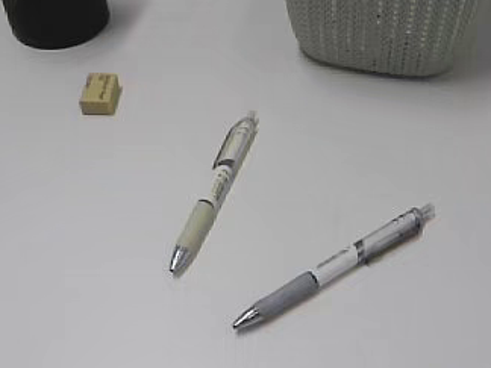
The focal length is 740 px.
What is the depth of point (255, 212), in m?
0.452
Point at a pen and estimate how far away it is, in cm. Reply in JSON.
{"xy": [361, 253], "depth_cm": 42.1}
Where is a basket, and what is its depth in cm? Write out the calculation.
Position in the image: (396, 12)
Endpoints: (290, 14), (478, 14)
Span in pixels = 478 - 290 = 188 px
True span ≈ 12.5 cm
Distance = focal length · true span / span in pixels = 740 · 12.5 / 188 = 49.2 cm
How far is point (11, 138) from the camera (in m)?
0.502
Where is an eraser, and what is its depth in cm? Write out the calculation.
Position in the image: (102, 91)
Endpoints: (82, 93), (120, 93)
Span in pixels = 120 - 82 = 38 px
True span ≈ 2.5 cm
Distance = focal length · true span / span in pixels = 740 · 2.5 / 38 = 48.7 cm
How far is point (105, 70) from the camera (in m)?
0.545
